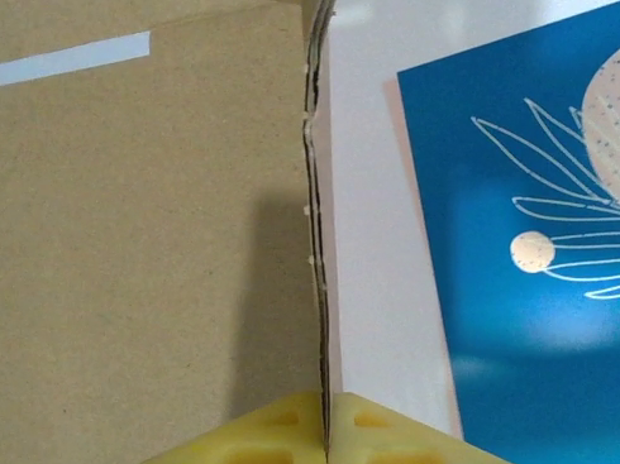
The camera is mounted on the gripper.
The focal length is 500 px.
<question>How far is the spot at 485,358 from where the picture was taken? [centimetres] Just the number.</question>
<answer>44.3</answer>
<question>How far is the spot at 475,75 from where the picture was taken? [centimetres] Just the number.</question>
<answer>44.4</answer>
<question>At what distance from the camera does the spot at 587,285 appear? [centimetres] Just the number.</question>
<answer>40.7</answer>
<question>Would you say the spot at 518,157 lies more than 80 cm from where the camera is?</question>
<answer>No.</answer>
